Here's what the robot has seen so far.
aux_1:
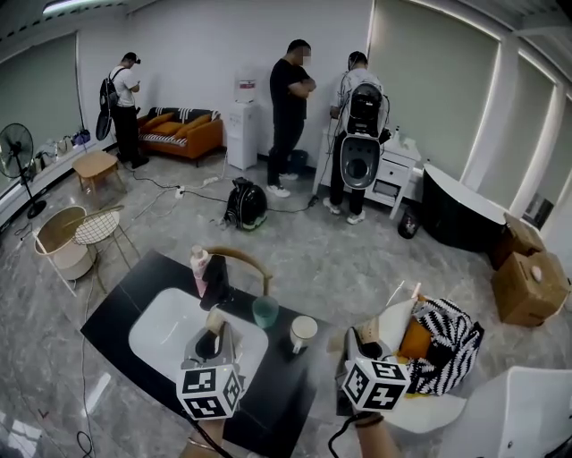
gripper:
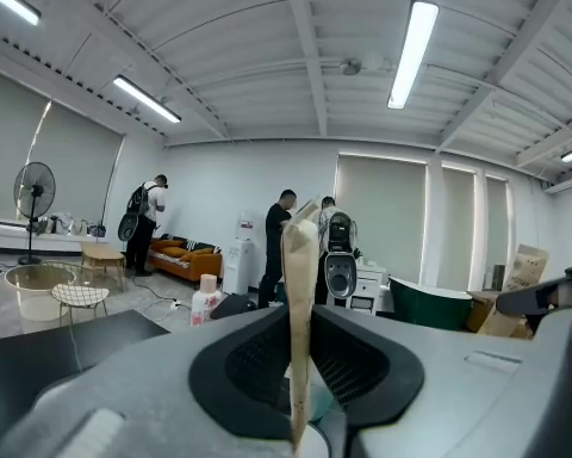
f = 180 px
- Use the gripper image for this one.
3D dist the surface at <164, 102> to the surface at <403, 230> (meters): 4.65
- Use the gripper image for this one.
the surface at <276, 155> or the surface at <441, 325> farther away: surface at <276, 155>
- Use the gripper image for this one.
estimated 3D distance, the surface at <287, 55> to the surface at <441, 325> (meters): 3.74
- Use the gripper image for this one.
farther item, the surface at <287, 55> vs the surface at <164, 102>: surface at <164, 102>
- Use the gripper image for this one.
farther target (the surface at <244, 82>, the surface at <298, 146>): surface at <298, 146>
